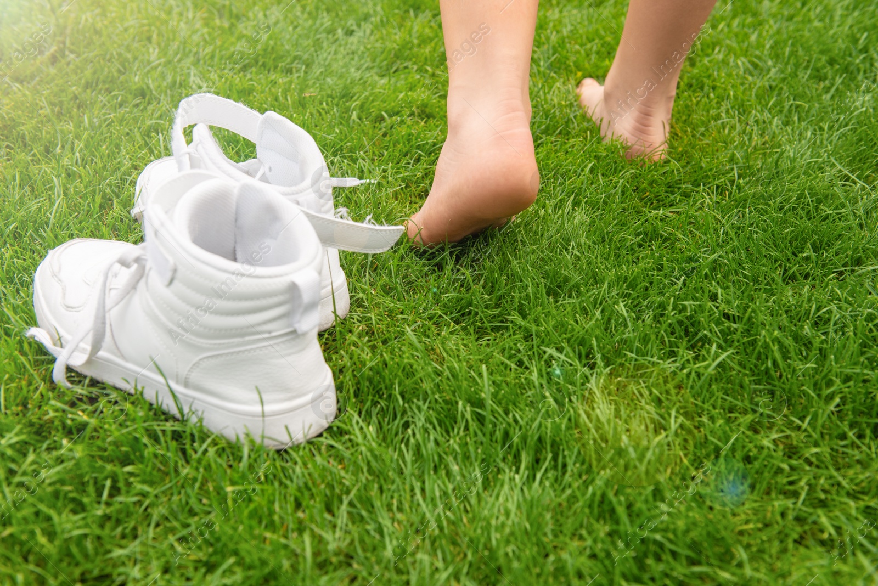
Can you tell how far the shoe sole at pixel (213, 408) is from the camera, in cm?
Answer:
63.2 cm.
